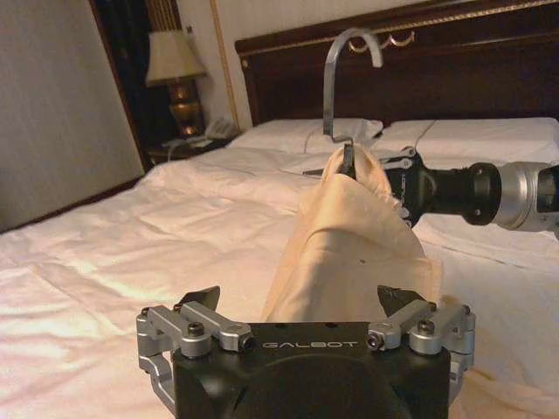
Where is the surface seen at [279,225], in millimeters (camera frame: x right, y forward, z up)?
(-6, 1043, -35)

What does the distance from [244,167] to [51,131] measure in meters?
2.53

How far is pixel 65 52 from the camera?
3071 mm

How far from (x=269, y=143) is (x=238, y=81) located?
813 millimetres

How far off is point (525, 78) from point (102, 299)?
181.7cm

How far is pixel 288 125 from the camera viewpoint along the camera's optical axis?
2.10 meters

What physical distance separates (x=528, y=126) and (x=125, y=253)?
1575mm

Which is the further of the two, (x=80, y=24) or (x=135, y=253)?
(x=80, y=24)

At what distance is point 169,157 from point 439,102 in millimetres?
1688

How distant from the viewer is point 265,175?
4.347 ft

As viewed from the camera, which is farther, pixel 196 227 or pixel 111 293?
pixel 196 227

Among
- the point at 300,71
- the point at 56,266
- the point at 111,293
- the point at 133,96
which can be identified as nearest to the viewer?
the point at 111,293

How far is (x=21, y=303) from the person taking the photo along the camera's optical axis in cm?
86.7

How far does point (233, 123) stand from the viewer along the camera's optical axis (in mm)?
2534

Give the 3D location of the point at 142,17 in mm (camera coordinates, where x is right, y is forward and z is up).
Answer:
(-1256, 3097, 1784)

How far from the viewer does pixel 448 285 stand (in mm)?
710

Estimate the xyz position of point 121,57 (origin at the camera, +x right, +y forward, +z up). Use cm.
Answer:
(-154.6, 331.3, 152.5)

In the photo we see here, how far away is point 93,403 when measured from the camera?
55.2 centimetres

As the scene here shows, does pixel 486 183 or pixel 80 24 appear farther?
pixel 80 24

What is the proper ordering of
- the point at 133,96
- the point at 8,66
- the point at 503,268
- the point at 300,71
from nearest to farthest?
1. the point at 503,268
2. the point at 300,71
3. the point at 8,66
4. the point at 133,96

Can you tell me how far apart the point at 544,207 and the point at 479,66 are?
5.079 ft

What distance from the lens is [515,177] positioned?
1.116ft

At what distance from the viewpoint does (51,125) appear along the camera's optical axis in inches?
121.15
